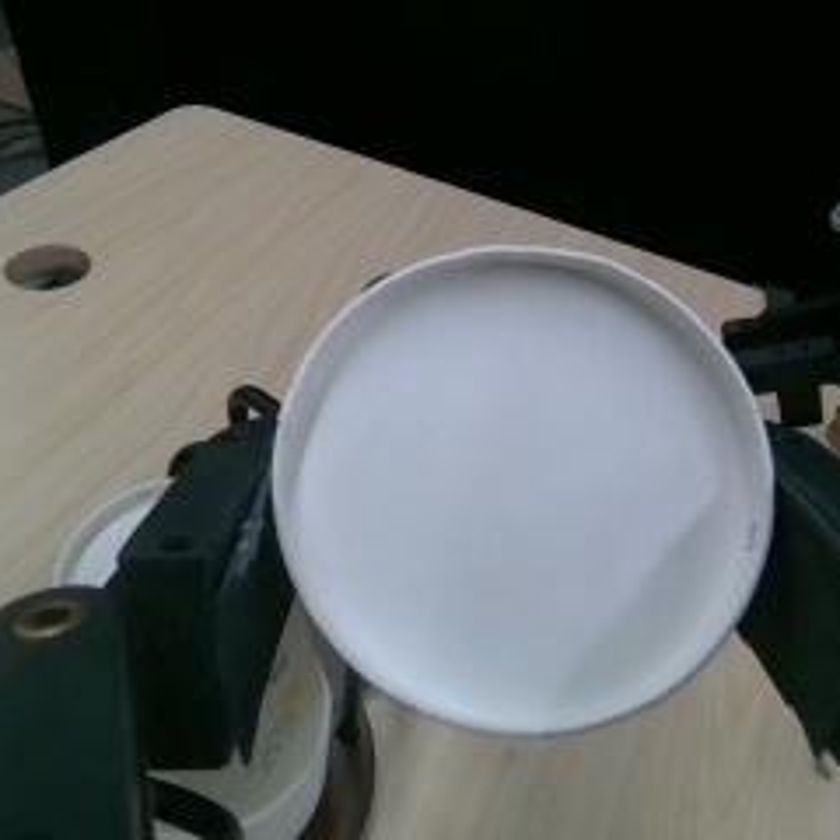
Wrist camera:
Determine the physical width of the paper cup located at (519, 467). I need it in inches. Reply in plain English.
The real width of the paper cup located at (519, 467) is roughly 2 inches.
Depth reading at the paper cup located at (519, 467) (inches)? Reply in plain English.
Relative to the camera, the paper cup located at (519, 467) sits at a depth of 3 inches.
